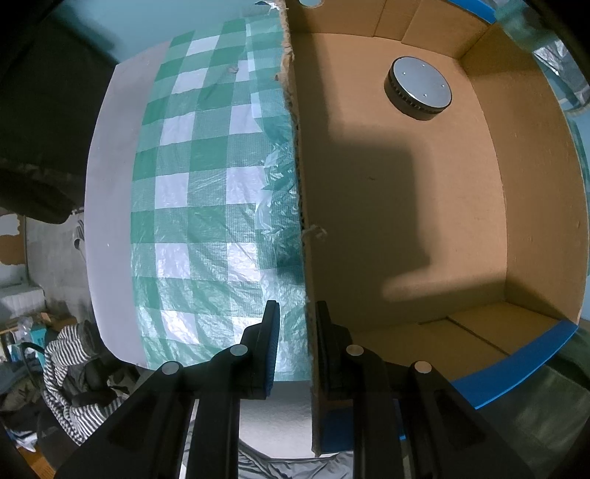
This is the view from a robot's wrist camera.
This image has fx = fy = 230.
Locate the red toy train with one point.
I don't see any red toy train in this image.
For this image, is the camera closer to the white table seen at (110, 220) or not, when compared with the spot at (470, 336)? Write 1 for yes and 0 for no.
0
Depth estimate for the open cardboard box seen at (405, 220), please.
Somewhere near 6.5 inches.
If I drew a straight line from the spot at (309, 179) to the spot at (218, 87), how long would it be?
Straight line: 5.1 inches.
